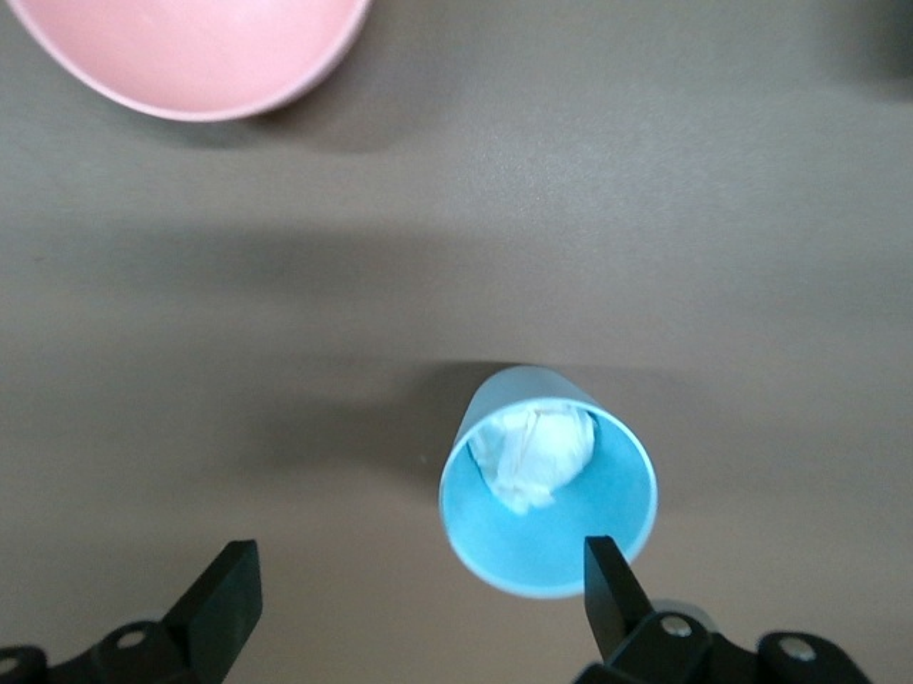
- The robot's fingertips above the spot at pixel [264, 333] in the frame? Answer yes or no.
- No.
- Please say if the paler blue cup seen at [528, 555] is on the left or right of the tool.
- Pretty sure it's right.
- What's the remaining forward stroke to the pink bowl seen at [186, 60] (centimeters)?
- About 9 cm along the axis.
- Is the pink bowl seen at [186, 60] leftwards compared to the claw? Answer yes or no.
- Yes.
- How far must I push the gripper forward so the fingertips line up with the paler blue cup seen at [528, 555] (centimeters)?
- Around 5 cm to go.
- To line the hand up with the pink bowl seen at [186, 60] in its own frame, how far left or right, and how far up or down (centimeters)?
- Go 10 cm left and 17 cm up.
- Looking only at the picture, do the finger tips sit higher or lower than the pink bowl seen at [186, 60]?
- In the picture, the finger tips appear lower than the pink bowl seen at [186, 60].
